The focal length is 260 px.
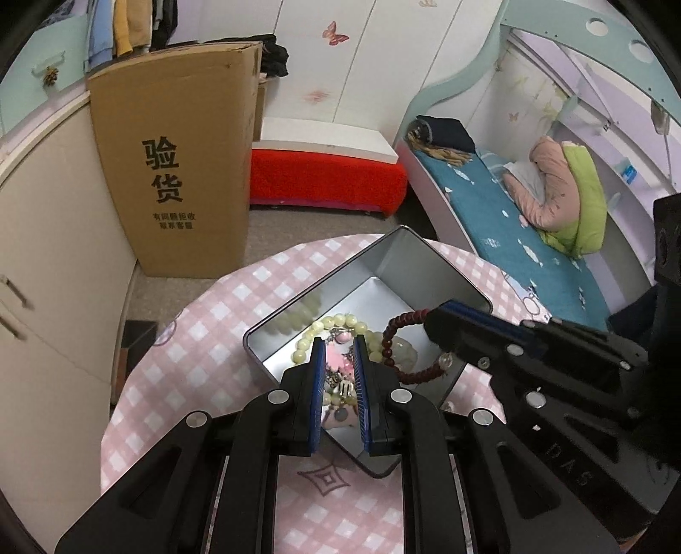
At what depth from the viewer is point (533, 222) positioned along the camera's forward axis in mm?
1076

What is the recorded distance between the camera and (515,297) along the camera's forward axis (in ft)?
0.939

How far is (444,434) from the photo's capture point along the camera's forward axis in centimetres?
5.9

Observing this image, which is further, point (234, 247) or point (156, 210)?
point (234, 247)

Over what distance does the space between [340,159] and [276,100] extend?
486 mm

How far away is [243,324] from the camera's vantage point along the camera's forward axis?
19.0 cm

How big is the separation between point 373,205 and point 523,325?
1.280 meters

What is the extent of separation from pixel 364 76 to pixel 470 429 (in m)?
1.446

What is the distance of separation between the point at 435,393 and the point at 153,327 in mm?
1015

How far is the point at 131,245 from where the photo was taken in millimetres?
762

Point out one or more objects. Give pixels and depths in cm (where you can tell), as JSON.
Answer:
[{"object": "bed", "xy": [511, 222], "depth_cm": 103.5}, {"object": "pink checked table", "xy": [204, 341], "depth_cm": 17.4}, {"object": "red bench", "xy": [328, 179], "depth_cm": 112.7}, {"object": "open silver tin", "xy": [383, 260]}, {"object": "dark red bead bracelet", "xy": [394, 341]}, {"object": "tall cardboard box", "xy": [175, 171], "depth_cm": 58.3}]

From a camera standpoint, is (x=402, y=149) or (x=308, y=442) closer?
(x=308, y=442)

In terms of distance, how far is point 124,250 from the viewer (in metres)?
0.734

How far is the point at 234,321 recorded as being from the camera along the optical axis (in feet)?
0.622

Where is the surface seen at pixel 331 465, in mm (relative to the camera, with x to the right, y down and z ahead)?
(-3, 121, 146)

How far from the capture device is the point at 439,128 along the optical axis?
1085 mm

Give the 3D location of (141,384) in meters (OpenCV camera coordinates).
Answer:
(-0.140, 0.072, 0.141)

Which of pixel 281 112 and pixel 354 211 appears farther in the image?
pixel 354 211
